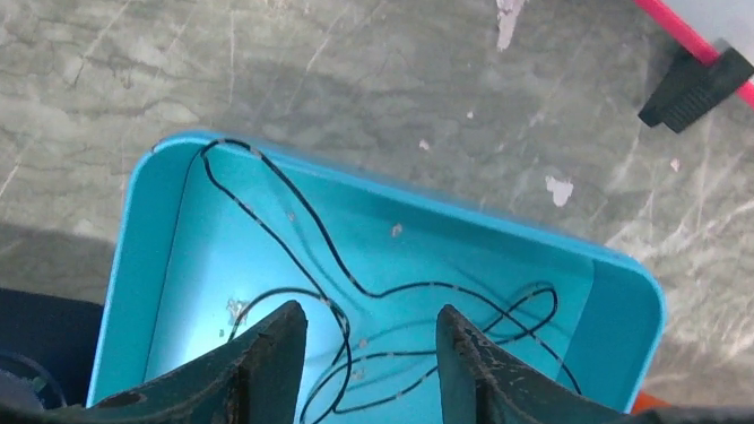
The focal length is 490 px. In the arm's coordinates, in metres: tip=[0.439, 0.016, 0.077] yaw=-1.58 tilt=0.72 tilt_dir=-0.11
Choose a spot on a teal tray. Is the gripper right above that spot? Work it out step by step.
Teal tray: at (199, 261)
Going straight down, the gripper lands at: (364, 268)
Error right in the image ≈ -0.071 m
Error up in the image ≈ 0.003 m
Image right, in the arm's axes = (cos(yaw), sin(yaw)) = (cos(-1.58), sin(-1.58)) = (-0.009, -1.000)
Image up, in the arm's axes = (-sin(yaw), cos(yaw)) = (1.000, -0.009)
Move = error right × image right + error up × image up = -0.071 × (-0.009, -1.000) + 0.003 × (1.000, -0.009) = (0.004, 0.071) m
New position = tip + move = (0.439, 0.016) + (0.004, 0.071) = (0.443, 0.087) m
Length of the move = √(0.004² + 0.071²) = 0.071 m
Lined up (within 0.02 m)? 0.071 ≥ 0.02, so no
